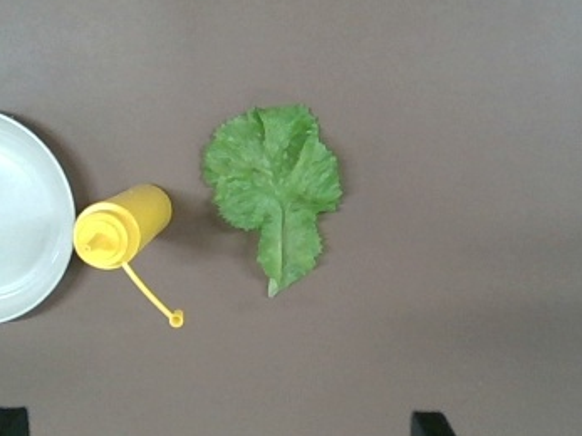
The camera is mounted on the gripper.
[INFO] 3D distance between the yellow squeeze bottle located at [114, 228] and the green lettuce leaf located at [270, 171] (cm): 17.0
[INFO] the green lettuce leaf width across (cm): 10.7
